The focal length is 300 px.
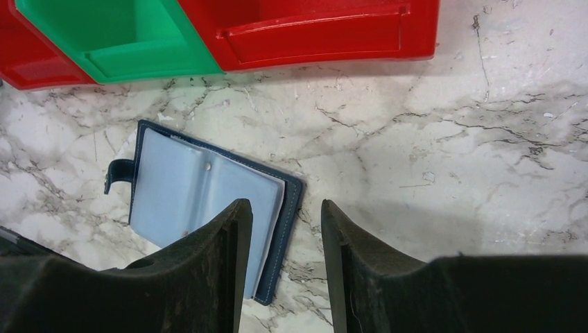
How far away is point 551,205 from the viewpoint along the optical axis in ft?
0.494

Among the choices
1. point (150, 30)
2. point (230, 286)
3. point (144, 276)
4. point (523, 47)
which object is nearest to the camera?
point (144, 276)

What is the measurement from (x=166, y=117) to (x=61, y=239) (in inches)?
8.84

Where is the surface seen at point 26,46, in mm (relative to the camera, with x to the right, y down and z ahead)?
(-242, -109, 267)

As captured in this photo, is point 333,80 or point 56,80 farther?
point 56,80

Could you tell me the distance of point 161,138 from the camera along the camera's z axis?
238mm

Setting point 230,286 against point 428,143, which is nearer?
point 230,286

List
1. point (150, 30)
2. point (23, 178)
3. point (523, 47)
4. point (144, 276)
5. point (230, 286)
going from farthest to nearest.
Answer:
point (23, 178), point (150, 30), point (523, 47), point (230, 286), point (144, 276)

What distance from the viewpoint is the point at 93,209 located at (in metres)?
0.310

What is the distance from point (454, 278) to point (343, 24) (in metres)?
0.132

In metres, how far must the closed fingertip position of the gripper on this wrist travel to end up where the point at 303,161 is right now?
0.061

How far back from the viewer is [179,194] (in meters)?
0.238

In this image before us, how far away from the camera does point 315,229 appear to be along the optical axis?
20.7cm

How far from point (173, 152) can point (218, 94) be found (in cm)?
5.8

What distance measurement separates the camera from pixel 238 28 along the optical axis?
0.160m

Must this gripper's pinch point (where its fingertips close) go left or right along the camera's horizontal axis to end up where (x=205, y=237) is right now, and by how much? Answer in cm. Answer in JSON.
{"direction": "left", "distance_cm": 2.3}

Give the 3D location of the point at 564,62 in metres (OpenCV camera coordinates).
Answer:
(0.128, -0.050, 0.142)

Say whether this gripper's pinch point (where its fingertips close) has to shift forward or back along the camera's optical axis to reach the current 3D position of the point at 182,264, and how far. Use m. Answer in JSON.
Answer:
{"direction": "back", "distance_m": 0.078}

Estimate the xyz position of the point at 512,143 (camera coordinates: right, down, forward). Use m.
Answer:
(0.112, -0.013, 0.154)

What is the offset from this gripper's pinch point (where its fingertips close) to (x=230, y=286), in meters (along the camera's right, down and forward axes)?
(-0.018, 0.022, -0.044)

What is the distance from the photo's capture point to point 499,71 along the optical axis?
153 millimetres

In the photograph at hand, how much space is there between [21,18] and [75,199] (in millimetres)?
190

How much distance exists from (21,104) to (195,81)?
0.261 metres

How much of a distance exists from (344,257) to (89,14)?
25.5 centimetres

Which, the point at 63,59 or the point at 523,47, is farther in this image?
the point at 63,59

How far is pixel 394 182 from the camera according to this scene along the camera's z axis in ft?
0.594

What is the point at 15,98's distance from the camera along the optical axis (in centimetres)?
34.5
